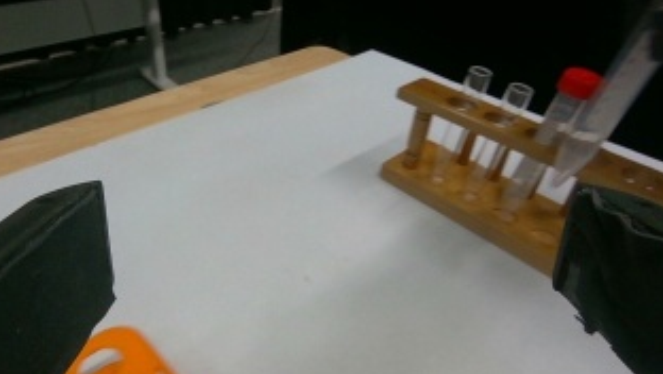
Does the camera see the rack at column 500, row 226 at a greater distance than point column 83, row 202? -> yes
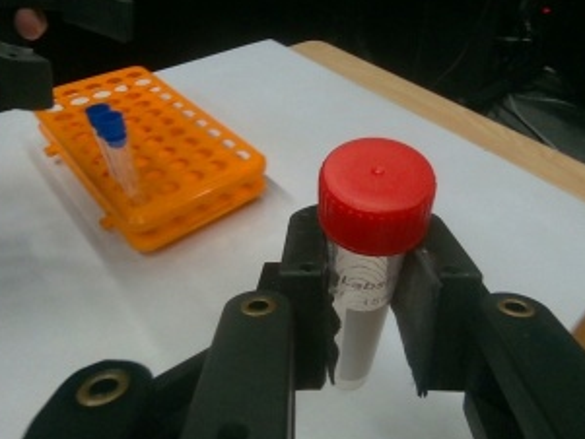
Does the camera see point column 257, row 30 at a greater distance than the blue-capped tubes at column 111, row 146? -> yes
